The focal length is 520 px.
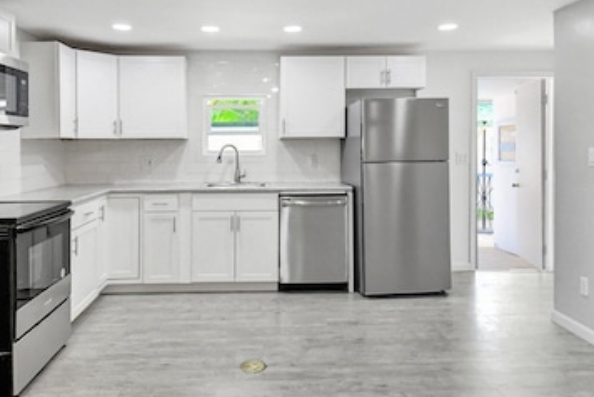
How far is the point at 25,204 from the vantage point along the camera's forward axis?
3.21 metres

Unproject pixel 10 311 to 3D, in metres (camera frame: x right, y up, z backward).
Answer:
(-1.46, -0.57, -2.63)

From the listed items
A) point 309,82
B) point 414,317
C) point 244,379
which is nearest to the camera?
point 244,379

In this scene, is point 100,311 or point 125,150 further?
point 125,150

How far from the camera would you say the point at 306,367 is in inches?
124

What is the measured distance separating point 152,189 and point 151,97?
89 centimetres

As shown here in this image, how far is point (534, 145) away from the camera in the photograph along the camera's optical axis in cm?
566

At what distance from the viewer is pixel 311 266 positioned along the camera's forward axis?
15.4 feet

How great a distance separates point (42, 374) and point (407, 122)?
330cm

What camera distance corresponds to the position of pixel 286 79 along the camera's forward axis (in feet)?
16.0

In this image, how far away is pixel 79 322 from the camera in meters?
3.90

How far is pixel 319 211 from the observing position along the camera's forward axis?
184 inches

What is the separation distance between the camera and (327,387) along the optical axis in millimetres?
2900

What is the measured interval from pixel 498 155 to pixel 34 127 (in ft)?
18.6

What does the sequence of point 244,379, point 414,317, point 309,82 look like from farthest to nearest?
point 309,82, point 414,317, point 244,379

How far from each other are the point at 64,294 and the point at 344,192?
244cm

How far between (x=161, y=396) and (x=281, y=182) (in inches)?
107

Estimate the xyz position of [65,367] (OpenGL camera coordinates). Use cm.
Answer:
(-138, -100, -311)

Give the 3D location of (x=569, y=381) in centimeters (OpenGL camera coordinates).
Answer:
(148, -98, -304)

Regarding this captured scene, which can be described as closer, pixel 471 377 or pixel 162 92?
pixel 471 377

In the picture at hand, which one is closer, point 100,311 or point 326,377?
point 326,377

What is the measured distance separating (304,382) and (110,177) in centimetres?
306

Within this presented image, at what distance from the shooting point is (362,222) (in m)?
4.61
